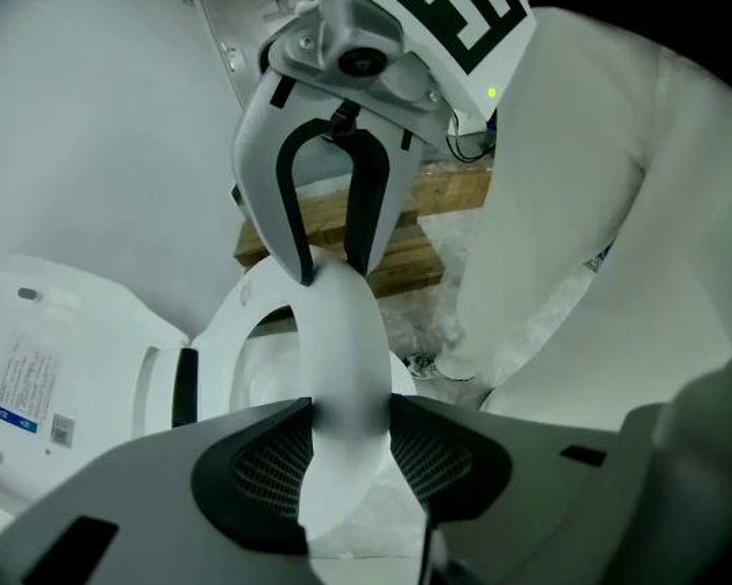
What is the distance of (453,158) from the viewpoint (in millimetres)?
1145

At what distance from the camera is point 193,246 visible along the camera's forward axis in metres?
0.68

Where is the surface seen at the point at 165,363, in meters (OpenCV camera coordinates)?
(-0.438, 0.157, 0.317)

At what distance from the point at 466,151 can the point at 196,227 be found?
165.7cm

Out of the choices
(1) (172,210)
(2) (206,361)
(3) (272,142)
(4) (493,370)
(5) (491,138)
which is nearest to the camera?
(3) (272,142)

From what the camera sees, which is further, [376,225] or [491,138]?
[491,138]

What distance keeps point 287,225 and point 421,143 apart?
3.51 inches

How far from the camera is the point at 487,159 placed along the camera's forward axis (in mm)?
1142

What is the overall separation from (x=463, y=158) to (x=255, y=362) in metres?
1.54

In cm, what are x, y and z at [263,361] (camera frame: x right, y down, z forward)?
(-24.1, 16.3, 43.4)

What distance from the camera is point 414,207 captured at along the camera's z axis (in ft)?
3.42

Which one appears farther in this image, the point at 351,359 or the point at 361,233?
the point at 361,233

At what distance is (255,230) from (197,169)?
45.7cm

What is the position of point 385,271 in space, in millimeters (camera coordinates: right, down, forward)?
(93, -99, 957)

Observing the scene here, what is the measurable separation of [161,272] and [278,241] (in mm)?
740

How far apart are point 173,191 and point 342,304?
0.96 metres

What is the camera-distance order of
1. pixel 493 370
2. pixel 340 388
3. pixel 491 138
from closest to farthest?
pixel 340 388
pixel 493 370
pixel 491 138

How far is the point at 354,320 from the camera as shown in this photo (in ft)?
0.34

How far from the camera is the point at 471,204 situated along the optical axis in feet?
4.22

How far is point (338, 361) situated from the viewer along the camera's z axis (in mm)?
97

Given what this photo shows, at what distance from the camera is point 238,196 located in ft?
3.66

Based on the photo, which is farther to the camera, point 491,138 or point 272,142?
point 491,138

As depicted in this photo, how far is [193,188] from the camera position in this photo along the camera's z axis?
2.288 ft
